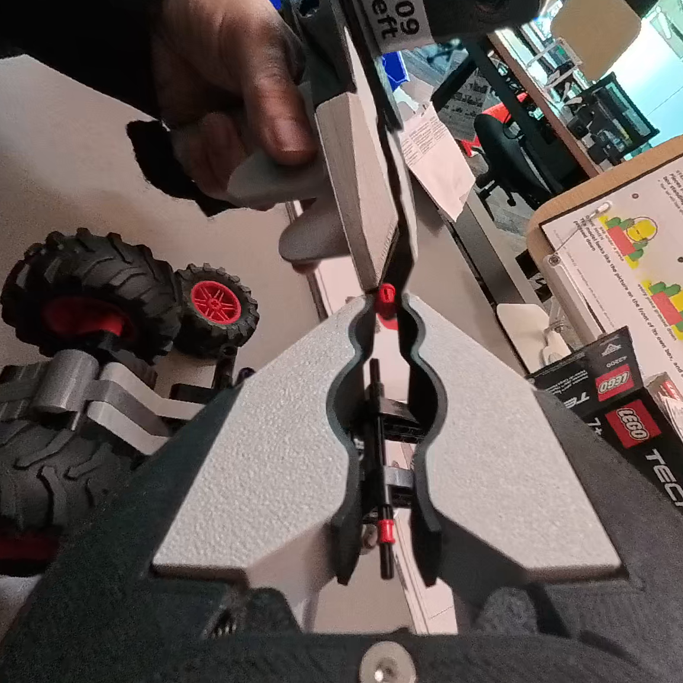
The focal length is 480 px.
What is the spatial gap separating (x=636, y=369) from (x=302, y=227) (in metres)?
0.31

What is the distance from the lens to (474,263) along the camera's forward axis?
632mm

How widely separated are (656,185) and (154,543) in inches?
23.22

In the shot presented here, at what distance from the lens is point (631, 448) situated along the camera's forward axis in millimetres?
349

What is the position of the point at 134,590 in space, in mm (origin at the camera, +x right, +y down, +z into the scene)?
(-26, 32, 64)

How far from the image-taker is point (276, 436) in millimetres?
85

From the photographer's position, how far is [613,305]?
0.47 m

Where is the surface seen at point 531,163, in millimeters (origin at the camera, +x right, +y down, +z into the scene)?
(934, -862, 2234)

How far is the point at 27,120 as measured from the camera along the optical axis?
1.003ft

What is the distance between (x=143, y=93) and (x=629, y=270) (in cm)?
46.5

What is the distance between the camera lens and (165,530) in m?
0.07

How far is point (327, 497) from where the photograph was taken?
0.07 m

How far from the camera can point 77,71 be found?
238 mm

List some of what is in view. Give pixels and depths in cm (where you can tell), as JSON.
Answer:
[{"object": "Lego box", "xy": [680, 480], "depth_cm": 32.8}, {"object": "pin", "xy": [385, 294]}, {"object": "truck chassis", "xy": [64, 388], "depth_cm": 15.9}]

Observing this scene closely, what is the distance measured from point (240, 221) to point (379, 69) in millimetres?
193
